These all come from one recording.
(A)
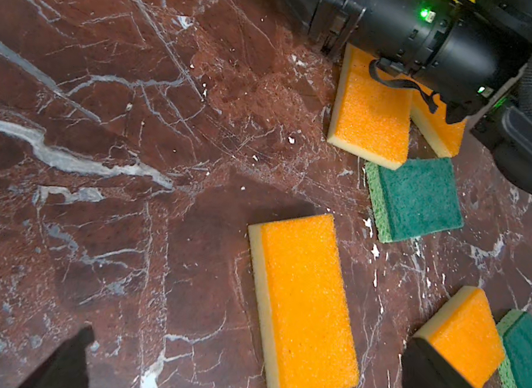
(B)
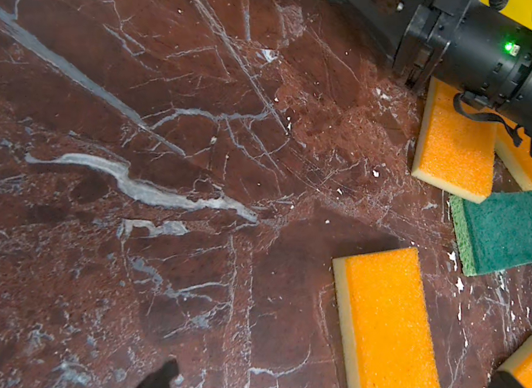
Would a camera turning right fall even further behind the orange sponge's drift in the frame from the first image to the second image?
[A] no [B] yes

A

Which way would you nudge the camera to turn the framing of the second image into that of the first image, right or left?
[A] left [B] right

B

